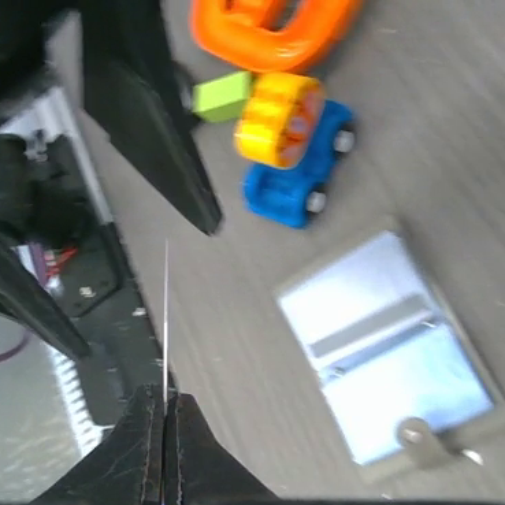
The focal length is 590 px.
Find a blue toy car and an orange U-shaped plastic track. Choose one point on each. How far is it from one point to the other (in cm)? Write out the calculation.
Blue toy car: at (283, 192), depth ≈ 44.9 cm
Orange U-shaped plastic track: at (303, 44), depth ≈ 44.7 cm
Offset in the image plane ≈ 11.3 cm
Depth offset = 44.9 - 44.7 = 0.2 cm
Straight-line distance = √(offset in the image plane² + depth offset²) = √(11.3² + 0.2²) = 11.3 cm
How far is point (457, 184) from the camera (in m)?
0.395
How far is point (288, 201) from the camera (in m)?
0.446
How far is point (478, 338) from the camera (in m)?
0.378
